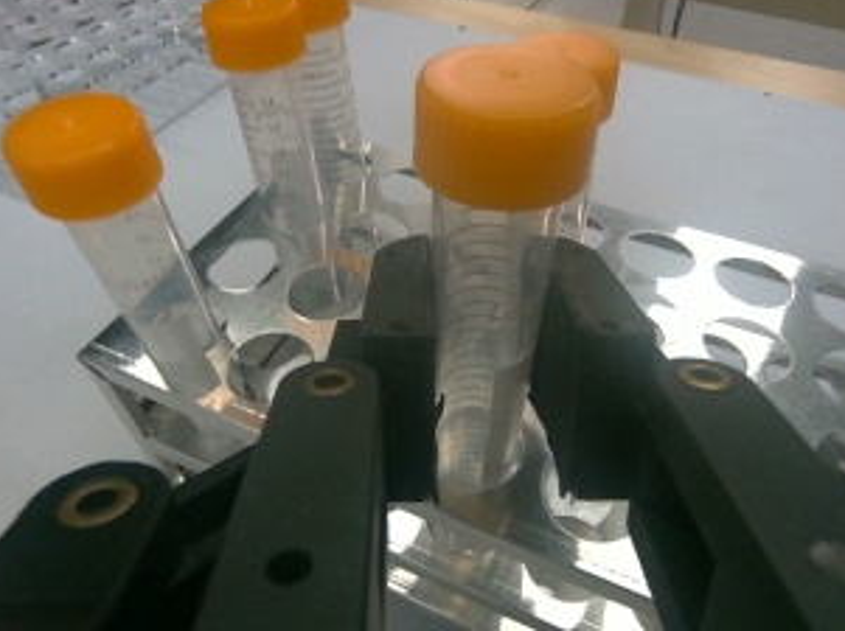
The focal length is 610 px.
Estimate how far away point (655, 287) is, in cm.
14.6
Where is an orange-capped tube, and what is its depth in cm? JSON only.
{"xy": [506, 99], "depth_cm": 6.4}
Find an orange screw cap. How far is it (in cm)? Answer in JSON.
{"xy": [254, 29], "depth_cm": 12.4}
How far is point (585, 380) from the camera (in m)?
0.078
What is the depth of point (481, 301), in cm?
8.2
